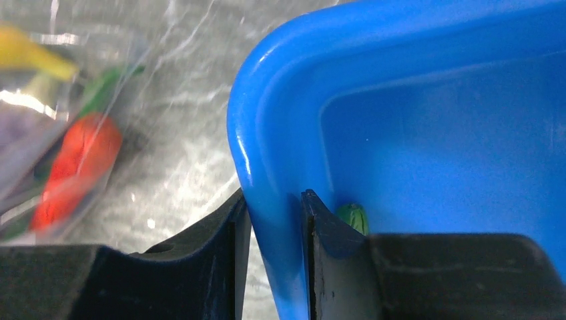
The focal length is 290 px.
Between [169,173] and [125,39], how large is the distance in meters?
0.12

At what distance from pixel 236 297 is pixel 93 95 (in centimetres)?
22.2

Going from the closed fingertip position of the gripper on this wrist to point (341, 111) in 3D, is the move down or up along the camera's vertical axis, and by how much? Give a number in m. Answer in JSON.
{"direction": "up", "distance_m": 0.051}

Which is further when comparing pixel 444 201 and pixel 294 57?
pixel 444 201

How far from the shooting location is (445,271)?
31 millimetres

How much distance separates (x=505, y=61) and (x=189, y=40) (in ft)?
0.72

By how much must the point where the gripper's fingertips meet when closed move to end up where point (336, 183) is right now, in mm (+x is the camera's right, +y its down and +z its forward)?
(41, 0, 66)

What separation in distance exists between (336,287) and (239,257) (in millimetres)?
69

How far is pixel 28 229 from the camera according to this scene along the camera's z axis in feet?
0.81

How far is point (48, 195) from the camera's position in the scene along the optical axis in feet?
0.78

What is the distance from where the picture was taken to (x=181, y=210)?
10.43 inches

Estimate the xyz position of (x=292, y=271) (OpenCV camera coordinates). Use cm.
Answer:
(0.2, 5.2, 13.2)

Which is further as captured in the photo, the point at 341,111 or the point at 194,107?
the point at 194,107

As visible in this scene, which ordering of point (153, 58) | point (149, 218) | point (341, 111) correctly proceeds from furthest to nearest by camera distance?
point (149, 218)
point (153, 58)
point (341, 111)

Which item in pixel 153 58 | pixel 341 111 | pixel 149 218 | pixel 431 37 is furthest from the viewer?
pixel 149 218

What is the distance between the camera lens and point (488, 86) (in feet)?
0.61

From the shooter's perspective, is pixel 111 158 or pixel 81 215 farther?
pixel 81 215

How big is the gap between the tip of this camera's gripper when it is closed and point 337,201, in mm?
83

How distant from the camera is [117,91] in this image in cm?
24.1

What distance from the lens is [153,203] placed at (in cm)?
26.6

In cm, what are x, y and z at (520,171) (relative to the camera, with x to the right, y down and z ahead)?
(16.2, 0.9, 20.0)

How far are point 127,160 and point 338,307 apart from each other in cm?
25.0

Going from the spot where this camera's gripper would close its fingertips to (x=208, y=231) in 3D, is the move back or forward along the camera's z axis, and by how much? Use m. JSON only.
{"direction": "back", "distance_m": 0.059}

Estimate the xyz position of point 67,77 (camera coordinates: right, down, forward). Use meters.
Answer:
(-0.185, -0.068, 0.239)

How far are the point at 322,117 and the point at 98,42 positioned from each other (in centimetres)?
19.2

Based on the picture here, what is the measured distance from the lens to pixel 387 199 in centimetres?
21.5

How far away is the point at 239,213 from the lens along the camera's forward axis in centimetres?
11.9
